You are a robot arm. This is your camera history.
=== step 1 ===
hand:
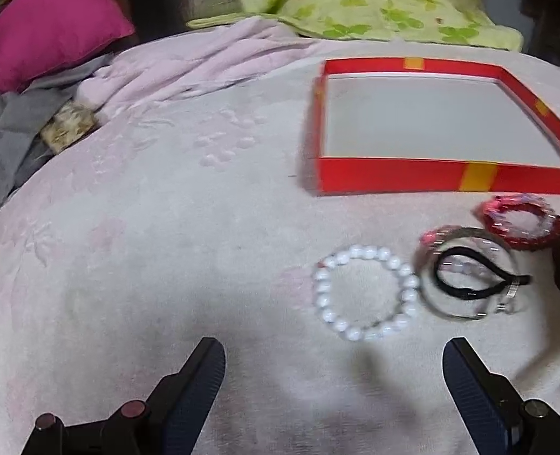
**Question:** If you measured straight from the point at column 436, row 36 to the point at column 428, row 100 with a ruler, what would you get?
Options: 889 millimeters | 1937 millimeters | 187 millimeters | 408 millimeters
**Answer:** 408 millimeters

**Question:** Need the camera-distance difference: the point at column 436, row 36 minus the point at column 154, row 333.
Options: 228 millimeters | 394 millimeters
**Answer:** 394 millimeters

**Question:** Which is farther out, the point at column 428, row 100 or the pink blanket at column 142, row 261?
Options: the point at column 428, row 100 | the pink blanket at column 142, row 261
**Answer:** the point at column 428, row 100

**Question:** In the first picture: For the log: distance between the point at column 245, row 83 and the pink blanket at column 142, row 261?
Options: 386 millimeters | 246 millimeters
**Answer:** 386 millimeters

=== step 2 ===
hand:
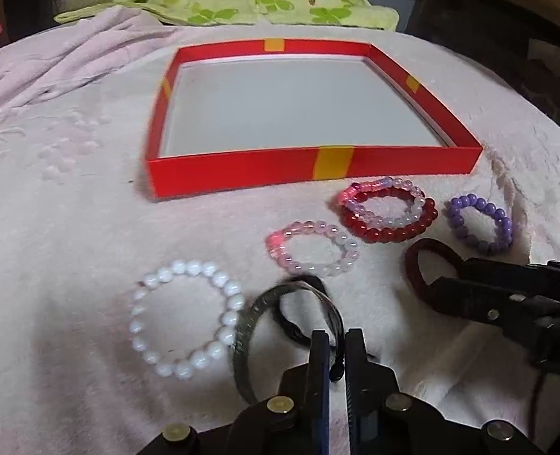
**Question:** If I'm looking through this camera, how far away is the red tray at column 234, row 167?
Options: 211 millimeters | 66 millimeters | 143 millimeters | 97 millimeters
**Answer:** 211 millimeters

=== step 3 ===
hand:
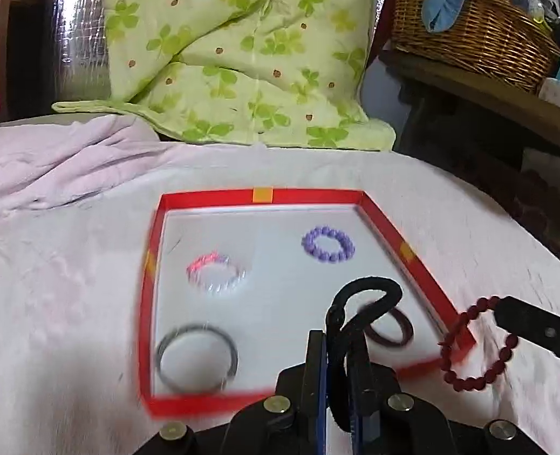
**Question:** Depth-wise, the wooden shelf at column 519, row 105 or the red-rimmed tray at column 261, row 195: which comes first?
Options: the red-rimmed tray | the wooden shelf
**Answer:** the red-rimmed tray

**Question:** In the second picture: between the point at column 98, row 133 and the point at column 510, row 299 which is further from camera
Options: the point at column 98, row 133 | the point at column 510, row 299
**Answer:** the point at column 98, row 133

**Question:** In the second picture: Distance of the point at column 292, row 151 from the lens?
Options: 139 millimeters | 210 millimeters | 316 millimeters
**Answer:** 210 millimeters

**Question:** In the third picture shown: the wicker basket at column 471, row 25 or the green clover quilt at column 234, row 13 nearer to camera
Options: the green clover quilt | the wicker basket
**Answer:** the wicker basket

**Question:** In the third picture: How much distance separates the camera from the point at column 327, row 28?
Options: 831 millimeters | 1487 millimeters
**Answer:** 831 millimeters

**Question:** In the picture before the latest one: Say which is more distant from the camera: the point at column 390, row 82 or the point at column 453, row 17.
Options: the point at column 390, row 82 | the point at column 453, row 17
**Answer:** the point at column 453, row 17

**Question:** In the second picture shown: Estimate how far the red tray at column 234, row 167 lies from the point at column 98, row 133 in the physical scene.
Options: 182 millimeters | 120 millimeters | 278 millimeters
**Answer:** 182 millimeters

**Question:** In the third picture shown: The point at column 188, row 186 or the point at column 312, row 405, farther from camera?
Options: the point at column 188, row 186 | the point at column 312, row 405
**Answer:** the point at column 188, row 186

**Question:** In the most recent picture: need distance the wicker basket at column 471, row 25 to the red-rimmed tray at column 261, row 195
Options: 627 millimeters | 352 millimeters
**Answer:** 627 millimeters

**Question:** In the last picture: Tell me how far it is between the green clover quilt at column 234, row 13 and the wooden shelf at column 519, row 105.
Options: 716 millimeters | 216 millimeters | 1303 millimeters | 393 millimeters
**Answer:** 716 millimeters

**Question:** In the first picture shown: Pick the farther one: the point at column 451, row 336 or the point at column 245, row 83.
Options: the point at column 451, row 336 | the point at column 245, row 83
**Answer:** the point at column 245, row 83

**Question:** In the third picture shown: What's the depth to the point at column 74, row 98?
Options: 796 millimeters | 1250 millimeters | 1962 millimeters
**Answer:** 796 millimeters

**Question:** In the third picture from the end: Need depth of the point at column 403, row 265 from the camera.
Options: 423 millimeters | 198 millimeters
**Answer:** 198 millimeters

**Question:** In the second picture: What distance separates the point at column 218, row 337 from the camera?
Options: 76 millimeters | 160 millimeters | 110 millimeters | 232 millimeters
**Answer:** 160 millimeters

